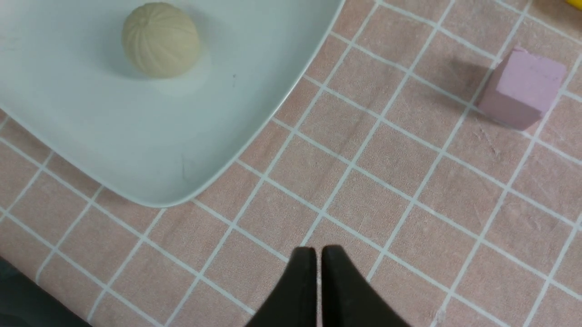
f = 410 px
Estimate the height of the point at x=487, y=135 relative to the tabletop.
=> 0 mm
